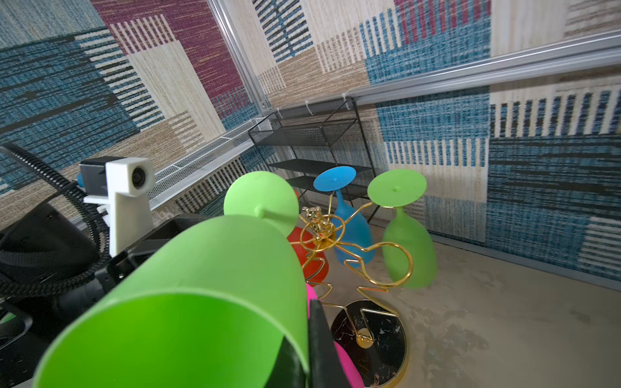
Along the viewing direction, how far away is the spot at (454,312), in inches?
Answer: The spot at (454,312) sits about 17.0 inches away.
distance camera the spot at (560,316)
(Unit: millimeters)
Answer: Close to 369 millimeters.
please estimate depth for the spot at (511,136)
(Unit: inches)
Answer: About 15.3 inches.
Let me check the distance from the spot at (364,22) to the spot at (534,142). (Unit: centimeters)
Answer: Just about 36.5 centimeters.
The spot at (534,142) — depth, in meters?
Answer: Close to 0.372 meters.
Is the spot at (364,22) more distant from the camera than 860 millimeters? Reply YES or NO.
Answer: NO
